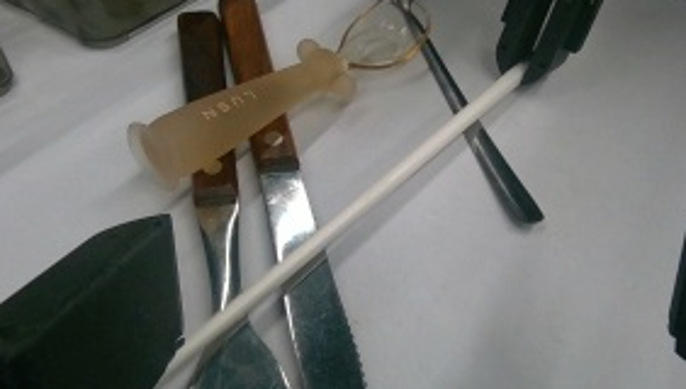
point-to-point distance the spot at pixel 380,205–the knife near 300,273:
0.037 m
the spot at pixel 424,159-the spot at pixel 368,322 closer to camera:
The spot at pixel 368,322
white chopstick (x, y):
349,210
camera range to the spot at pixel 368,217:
0.167 m
